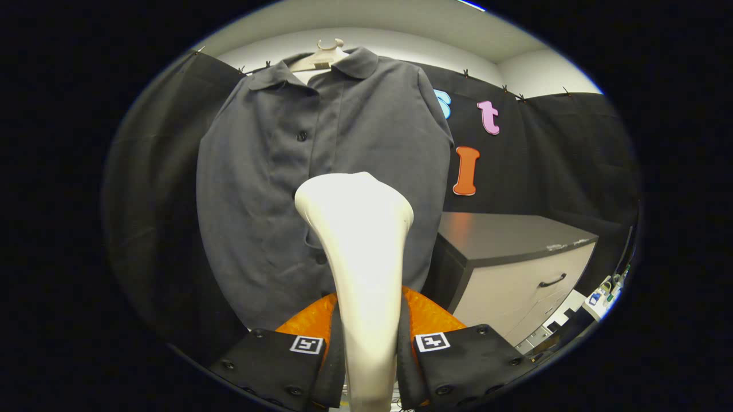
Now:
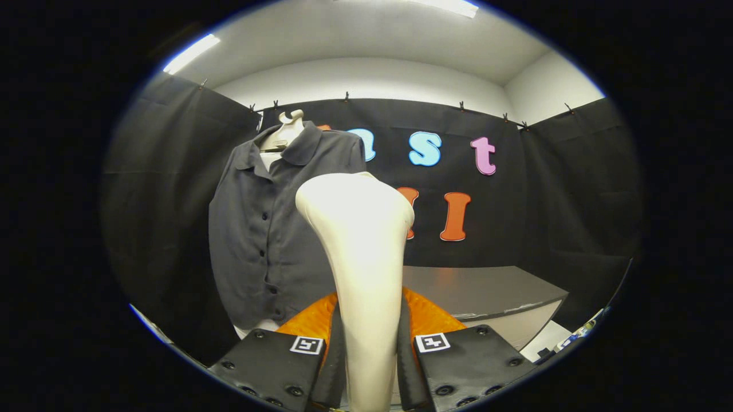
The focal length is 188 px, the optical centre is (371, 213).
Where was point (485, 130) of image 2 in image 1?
[488, 95]
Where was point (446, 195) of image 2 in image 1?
[458, 149]
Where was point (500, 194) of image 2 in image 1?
[504, 153]
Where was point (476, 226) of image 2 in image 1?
[485, 182]
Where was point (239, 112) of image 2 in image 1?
[228, 73]
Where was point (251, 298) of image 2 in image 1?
[278, 277]
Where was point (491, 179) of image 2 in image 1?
[496, 139]
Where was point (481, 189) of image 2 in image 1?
[488, 147]
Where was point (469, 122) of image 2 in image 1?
[474, 87]
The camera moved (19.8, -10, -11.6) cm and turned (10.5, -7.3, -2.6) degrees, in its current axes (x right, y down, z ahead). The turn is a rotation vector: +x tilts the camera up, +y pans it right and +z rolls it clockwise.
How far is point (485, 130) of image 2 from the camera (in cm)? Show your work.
In image 1: (488, 95)
Lens distortion: too large to triangulate
Depth ≈ 108.2 cm
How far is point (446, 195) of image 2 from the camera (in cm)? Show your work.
In image 1: (458, 149)
Lens distortion: too large to triangulate
Depth ≈ 110.1 cm
